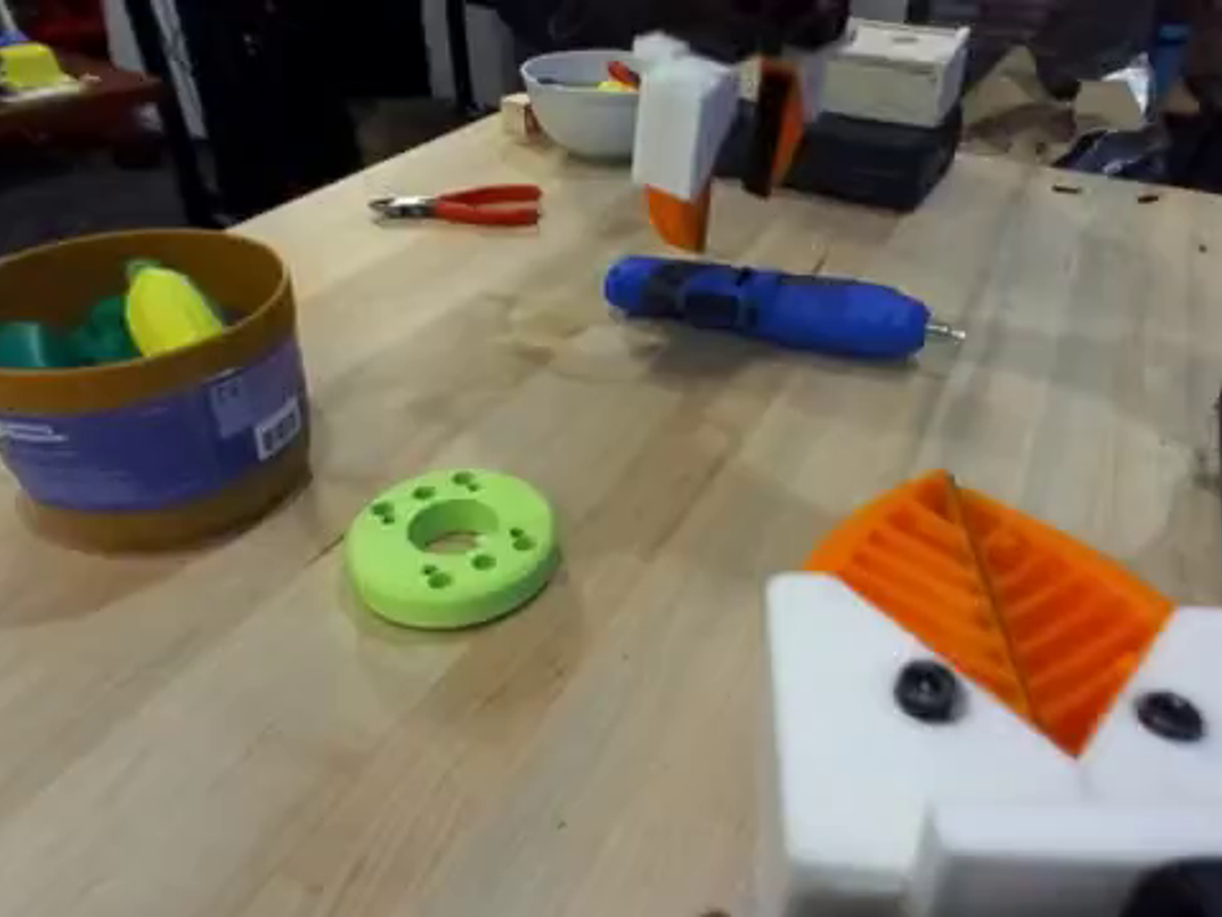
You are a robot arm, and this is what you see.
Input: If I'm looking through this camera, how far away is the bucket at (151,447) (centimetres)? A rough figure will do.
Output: 37 cm.
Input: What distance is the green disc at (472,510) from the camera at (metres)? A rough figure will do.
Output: 0.42 m.
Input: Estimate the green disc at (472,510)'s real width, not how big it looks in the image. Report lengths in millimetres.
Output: 86 mm.
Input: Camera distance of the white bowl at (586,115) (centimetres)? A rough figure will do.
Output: 81 cm.
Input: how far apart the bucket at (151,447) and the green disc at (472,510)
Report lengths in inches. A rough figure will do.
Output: 5 in.
